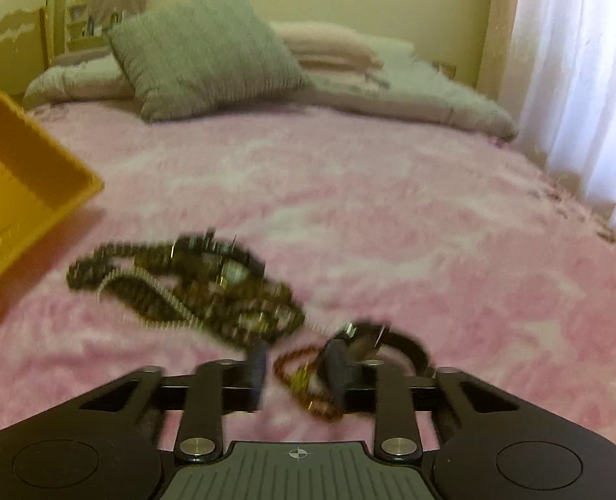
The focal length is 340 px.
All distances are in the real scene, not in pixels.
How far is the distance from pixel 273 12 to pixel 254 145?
65.17 inches

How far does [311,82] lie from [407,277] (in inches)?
26.57

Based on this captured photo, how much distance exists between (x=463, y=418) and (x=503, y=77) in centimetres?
207.1

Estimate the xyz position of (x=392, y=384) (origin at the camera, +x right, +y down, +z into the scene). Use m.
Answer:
(0.021, 0.034, 0.080)

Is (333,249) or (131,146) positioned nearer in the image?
(333,249)

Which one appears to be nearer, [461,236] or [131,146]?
[461,236]

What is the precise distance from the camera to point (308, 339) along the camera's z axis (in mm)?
227

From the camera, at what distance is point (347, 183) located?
481 millimetres

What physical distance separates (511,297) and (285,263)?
22.0cm

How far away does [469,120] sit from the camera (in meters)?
0.902

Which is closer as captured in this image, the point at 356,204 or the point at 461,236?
the point at 461,236

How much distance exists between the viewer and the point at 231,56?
2.162ft

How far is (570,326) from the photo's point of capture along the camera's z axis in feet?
0.821

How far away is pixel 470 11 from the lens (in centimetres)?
161.8

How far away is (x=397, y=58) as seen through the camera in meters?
1.327

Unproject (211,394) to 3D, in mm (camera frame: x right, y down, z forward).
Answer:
(-23, 34, 74)

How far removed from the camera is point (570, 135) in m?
1.126

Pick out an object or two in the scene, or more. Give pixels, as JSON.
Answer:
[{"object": "yellow tray", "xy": [0, 187]}, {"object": "reddish bead bracelet", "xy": [299, 379]}]
